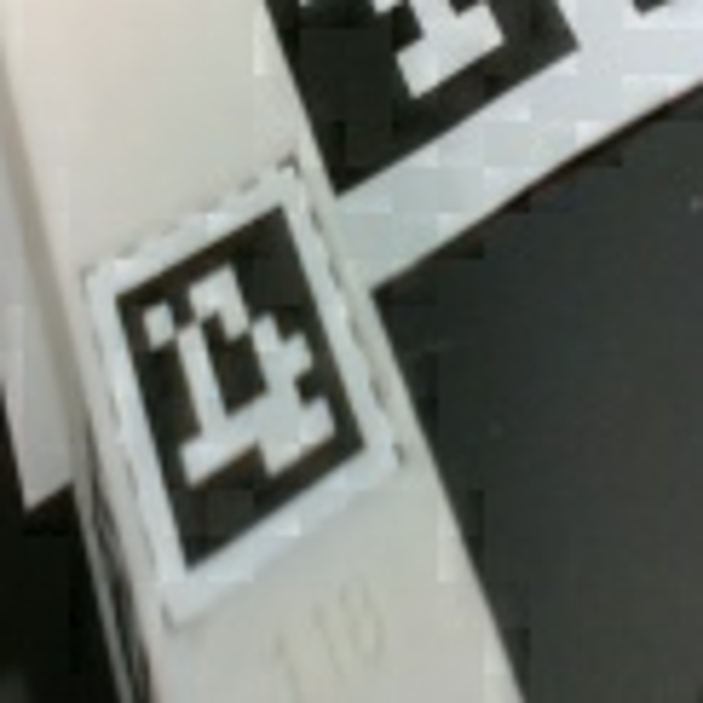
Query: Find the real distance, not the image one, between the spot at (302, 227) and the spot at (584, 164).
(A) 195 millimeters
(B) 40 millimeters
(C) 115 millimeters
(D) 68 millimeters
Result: D
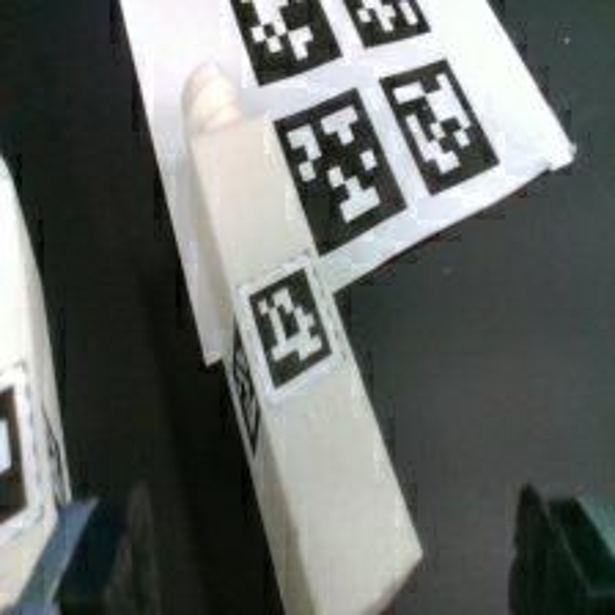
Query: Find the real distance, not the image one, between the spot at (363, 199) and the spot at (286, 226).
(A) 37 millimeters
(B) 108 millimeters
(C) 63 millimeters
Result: C
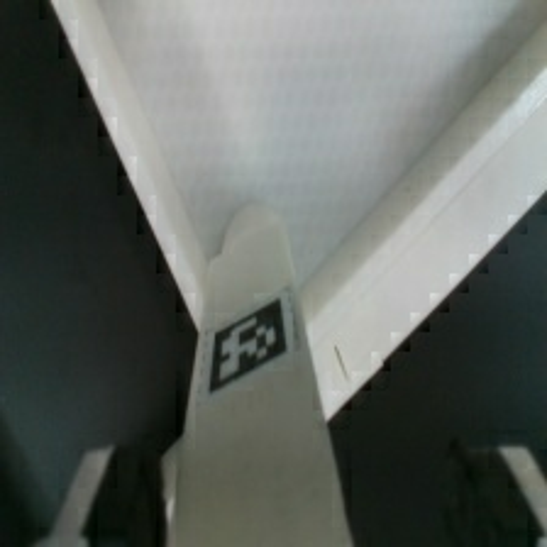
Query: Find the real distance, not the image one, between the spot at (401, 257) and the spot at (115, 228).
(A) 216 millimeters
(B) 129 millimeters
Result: B
